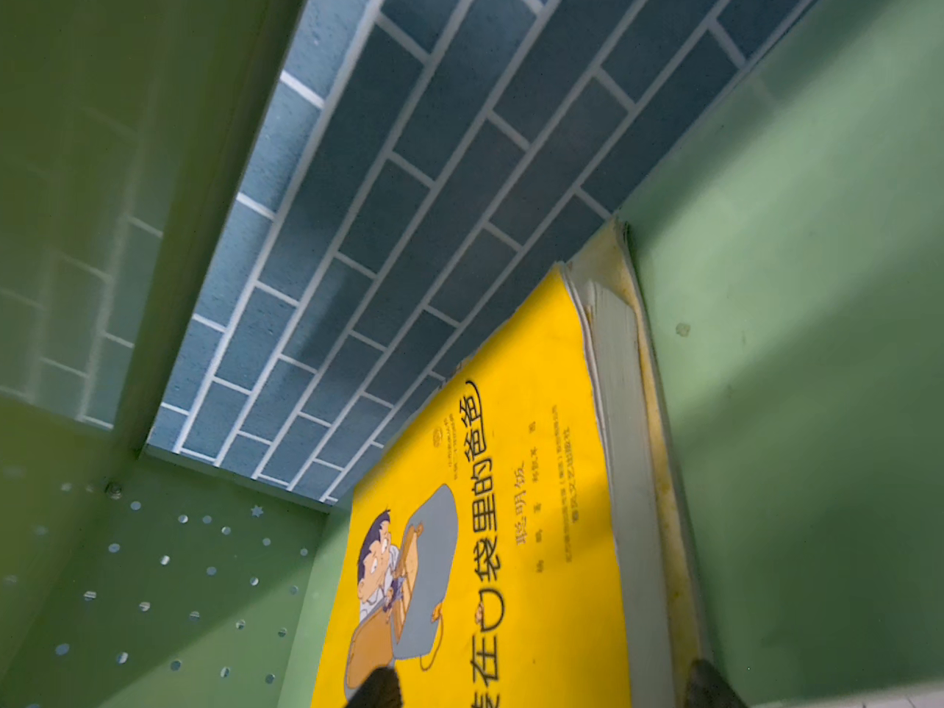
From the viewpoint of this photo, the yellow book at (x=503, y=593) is 15.9cm away.
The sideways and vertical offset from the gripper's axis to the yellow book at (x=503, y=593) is 0.8cm left and 3.5cm down.
